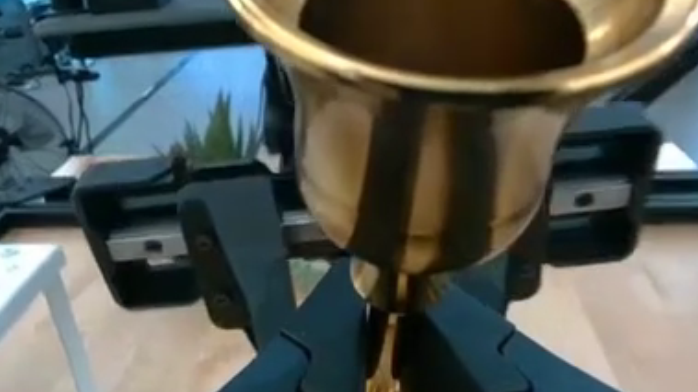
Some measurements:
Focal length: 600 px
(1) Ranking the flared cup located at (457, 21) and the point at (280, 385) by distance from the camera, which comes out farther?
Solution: flared cup located at (457, 21)
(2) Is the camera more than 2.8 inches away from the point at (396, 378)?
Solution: yes
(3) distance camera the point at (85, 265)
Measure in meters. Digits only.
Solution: 0.533
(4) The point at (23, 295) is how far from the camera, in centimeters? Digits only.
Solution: 27.6
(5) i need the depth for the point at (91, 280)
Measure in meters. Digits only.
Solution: 0.512
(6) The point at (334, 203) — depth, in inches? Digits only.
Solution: 2.8
